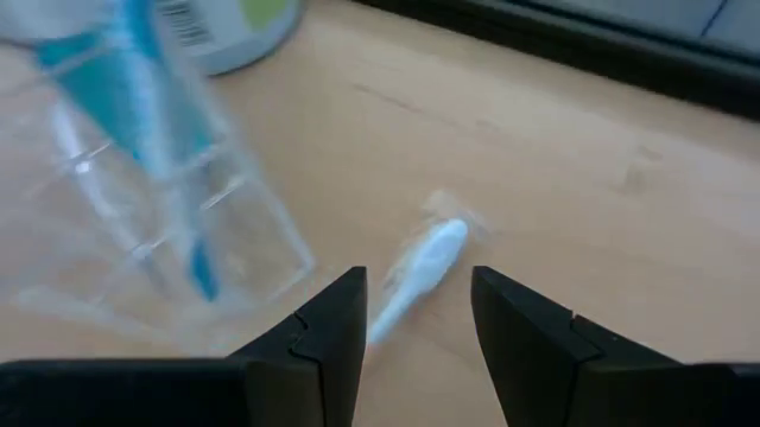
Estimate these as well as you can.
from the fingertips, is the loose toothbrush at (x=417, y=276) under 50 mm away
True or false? True.
